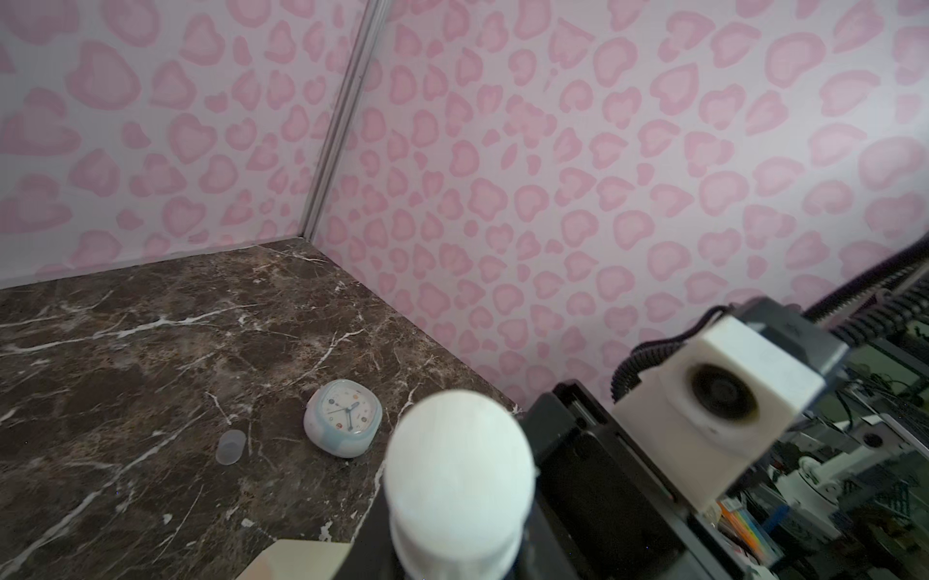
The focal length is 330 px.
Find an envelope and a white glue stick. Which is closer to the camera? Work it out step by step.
Envelope: at (296, 559), depth ≈ 31.8 cm
White glue stick: at (460, 477), depth ≈ 5.0 cm
Compare the depths: 5.0 < 31.8
Answer: white glue stick
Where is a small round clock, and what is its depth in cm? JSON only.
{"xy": [344, 417], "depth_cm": 44.9}
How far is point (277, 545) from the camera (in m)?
0.083
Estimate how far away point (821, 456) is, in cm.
98.2
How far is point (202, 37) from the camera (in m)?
0.462
